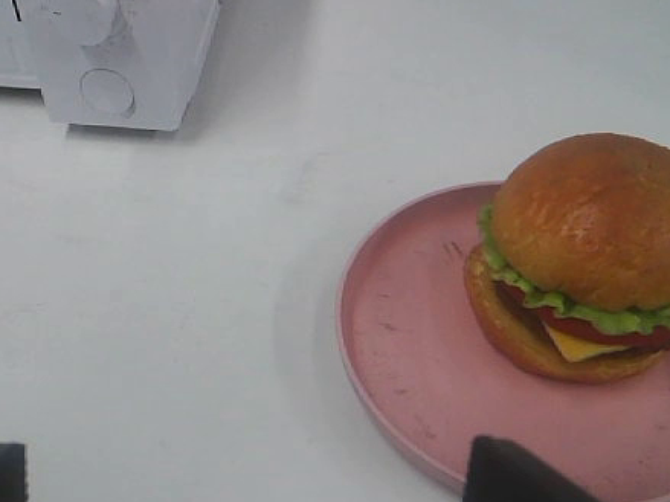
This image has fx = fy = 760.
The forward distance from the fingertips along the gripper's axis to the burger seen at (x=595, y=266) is 22.1 cm.
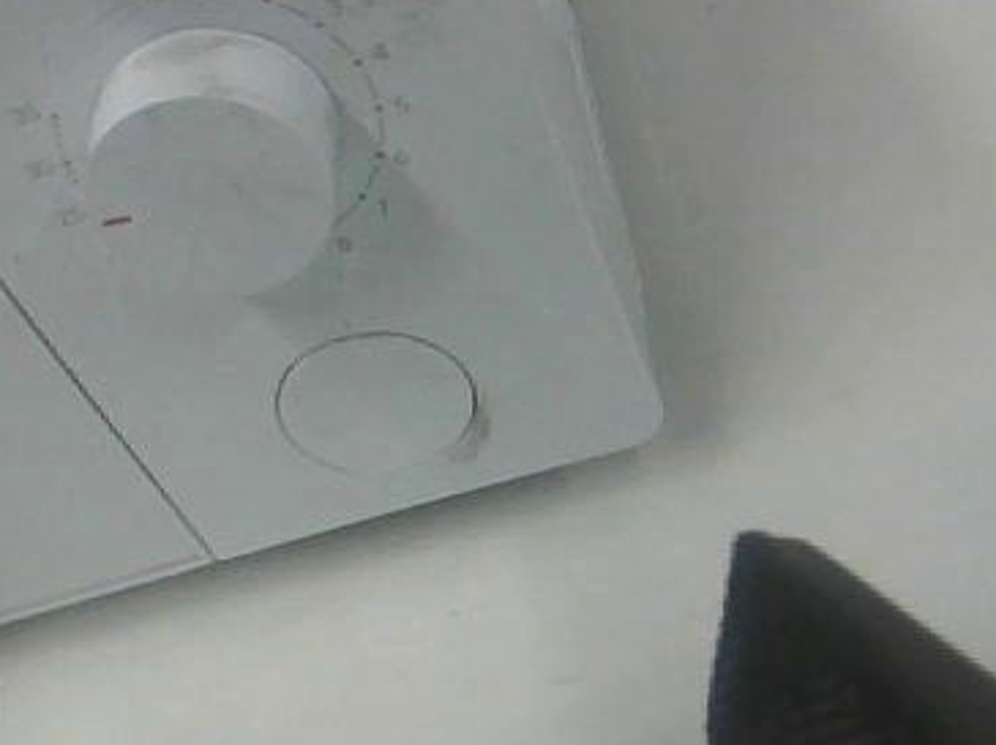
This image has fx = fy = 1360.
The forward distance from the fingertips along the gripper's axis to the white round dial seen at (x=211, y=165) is 7.9 cm.
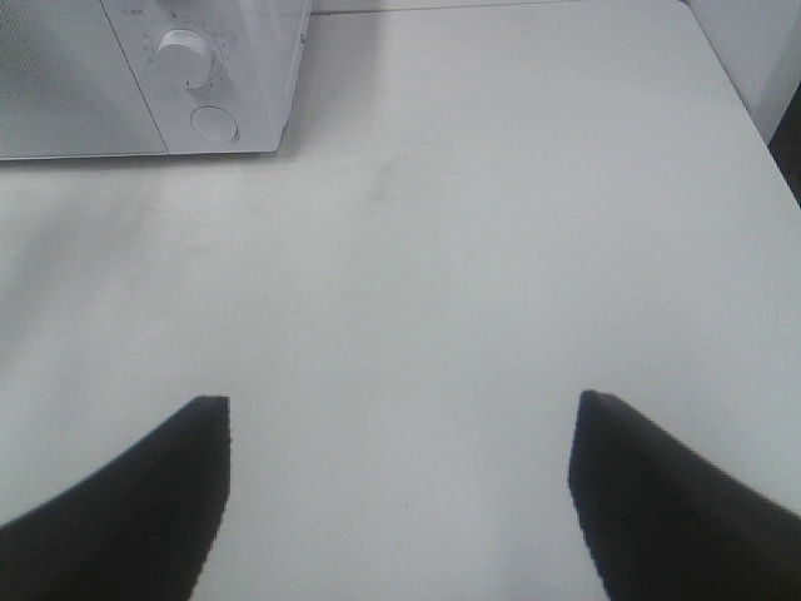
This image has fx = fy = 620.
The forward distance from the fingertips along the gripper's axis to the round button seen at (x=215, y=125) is 40.0 cm.
